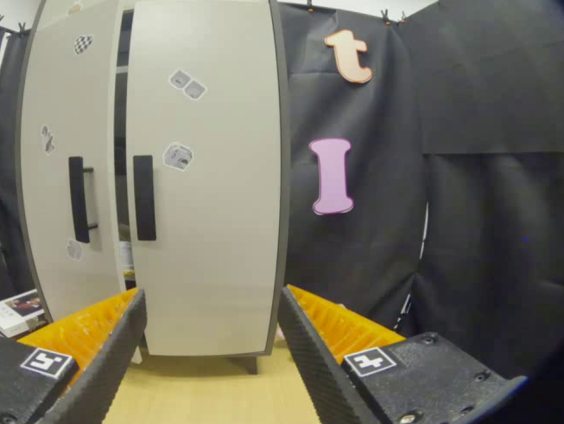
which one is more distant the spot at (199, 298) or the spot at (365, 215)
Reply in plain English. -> My answer is the spot at (365, 215).
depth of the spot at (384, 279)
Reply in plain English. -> That's 120.4 centimetres.
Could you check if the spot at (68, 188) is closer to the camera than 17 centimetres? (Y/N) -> N
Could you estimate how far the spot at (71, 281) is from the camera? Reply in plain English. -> Around 39.1 centimetres.
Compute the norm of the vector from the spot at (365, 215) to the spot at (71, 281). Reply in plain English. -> That's roughly 103.6 centimetres.
